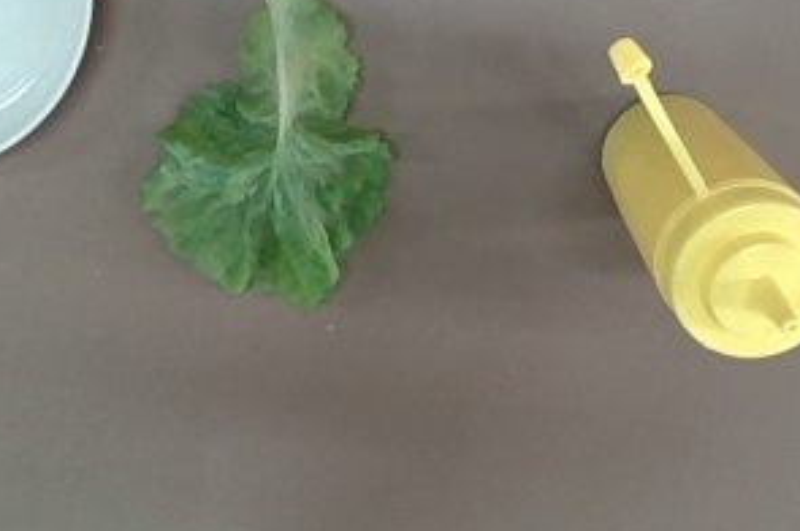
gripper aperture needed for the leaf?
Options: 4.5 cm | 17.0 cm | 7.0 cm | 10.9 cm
10.9 cm
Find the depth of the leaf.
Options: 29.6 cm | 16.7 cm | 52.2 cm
52.2 cm
